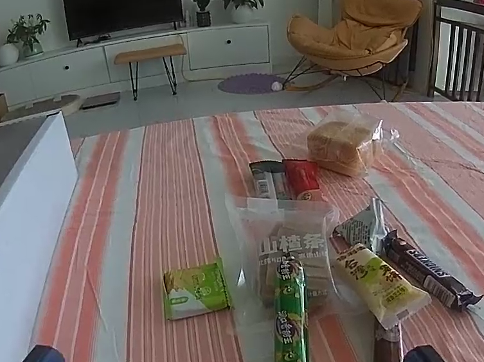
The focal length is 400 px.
In which direction, rightward or leftward from the camera, would a sideways sweep of the green sausage bring it into contact with the yellow-green bar?
1) leftward
2) rightward
2
Which direction, left or right, in the image should the small green packet at <197, 289> be carried to place it onto the green sausage?
1) right
2) left
1
If you kept only the pixel columns with index above width / 2, would the yellow-green bar still be visible?
1) yes
2) no
1
